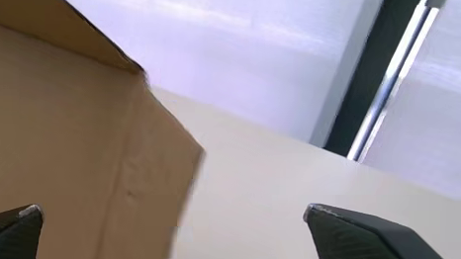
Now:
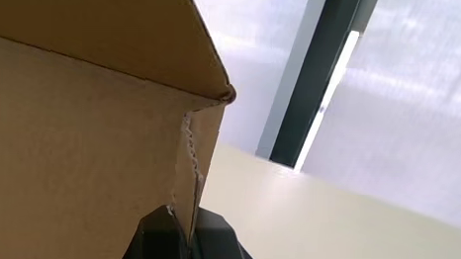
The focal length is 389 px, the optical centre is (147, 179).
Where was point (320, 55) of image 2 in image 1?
[383, 43]
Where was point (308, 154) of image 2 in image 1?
[365, 155]
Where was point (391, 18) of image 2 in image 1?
out of view
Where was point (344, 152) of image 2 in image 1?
[409, 154]
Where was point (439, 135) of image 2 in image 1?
out of view
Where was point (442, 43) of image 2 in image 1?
out of view
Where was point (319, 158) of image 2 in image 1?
[378, 160]
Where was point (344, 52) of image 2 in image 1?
[413, 39]
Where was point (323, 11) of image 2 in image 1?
out of view
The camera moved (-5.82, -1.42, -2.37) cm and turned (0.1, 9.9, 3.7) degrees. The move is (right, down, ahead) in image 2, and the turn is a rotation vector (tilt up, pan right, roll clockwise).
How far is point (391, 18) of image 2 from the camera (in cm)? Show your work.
Same point in image 1: out of view, so can't triangulate
Estimated depth: about 61.1 cm
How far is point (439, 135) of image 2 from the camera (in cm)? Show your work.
Same point in image 1: out of view, so can't triangulate
Estimated depth: about 66.9 cm
